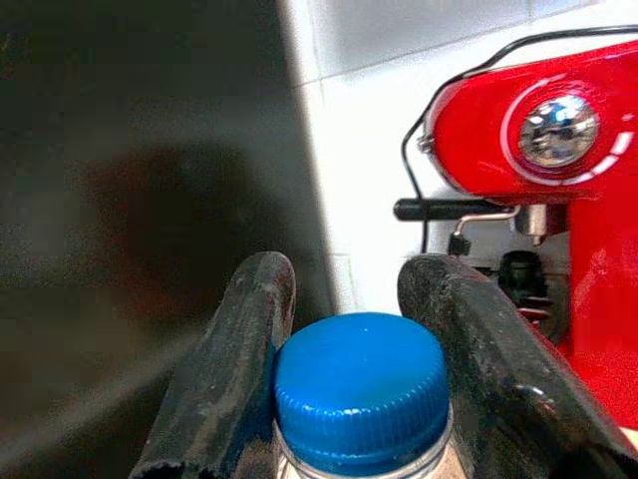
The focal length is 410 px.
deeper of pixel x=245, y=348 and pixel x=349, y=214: pixel x=349, y=214
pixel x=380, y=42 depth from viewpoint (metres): 0.55
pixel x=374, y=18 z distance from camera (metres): 0.55
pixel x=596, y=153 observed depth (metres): 0.27
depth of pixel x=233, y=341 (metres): 0.06
